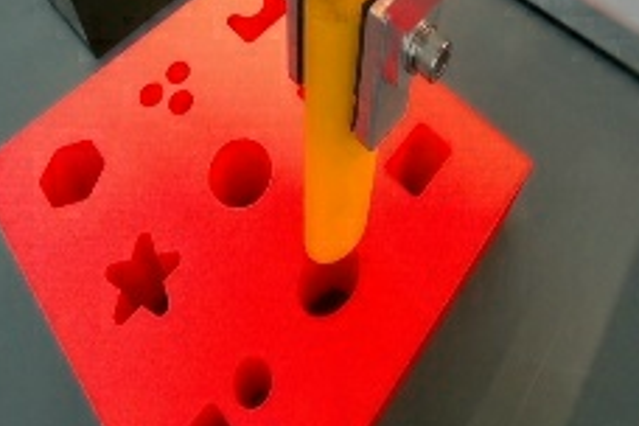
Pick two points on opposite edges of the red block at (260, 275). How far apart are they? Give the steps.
True span ≈ 23.1 cm
Edge pixels: (50, 112), (398, 382)
Span in the image = sqrt((398 - 50)^2 + (382 - 112)^2) = 440 px
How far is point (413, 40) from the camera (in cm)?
11.1
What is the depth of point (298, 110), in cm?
26.5
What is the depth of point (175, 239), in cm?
22.8
